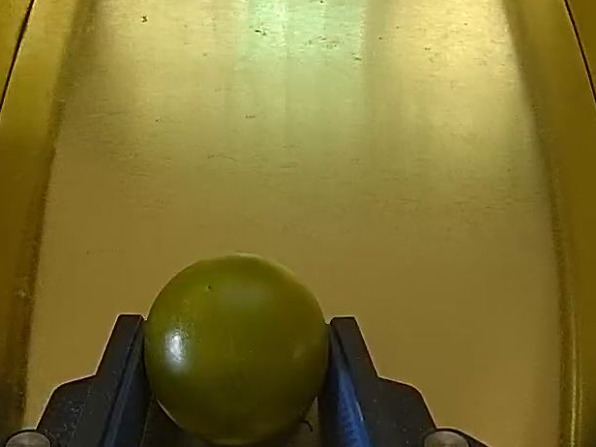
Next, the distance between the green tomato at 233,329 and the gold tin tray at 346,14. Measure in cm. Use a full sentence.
Measured point to point, the green tomato at 233,329 and the gold tin tray at 346,14 are 10.8 cm apart.
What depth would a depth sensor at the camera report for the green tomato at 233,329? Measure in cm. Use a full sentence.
Seen from the camera, the green tomato at 233,329 lies at a depth of 10.3 cm.
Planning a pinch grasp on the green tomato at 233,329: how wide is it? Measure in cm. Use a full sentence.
The width of the green tomato at 233,329 is 3.4 cm.
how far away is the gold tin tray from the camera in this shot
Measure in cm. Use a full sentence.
From the lens, the gold tin tray is about 17.2 cm away.
